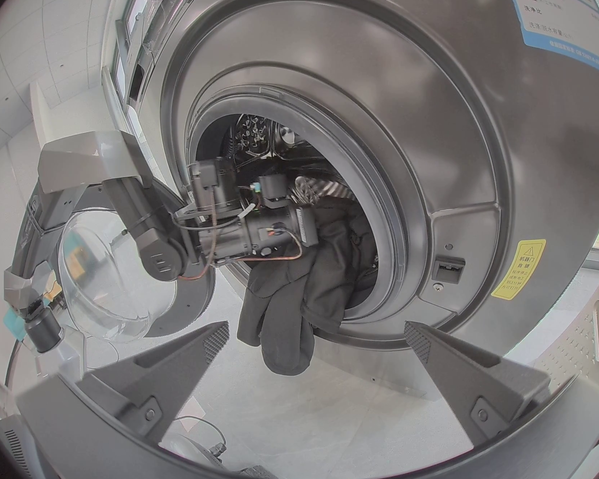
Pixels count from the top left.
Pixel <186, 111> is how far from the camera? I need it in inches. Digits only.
6.9

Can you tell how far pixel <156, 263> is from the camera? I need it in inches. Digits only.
7.7

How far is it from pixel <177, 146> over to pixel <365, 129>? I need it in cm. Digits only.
27.6

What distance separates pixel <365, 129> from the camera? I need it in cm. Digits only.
9.4

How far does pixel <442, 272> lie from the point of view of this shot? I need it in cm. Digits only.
11.6

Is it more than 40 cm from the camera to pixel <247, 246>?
no

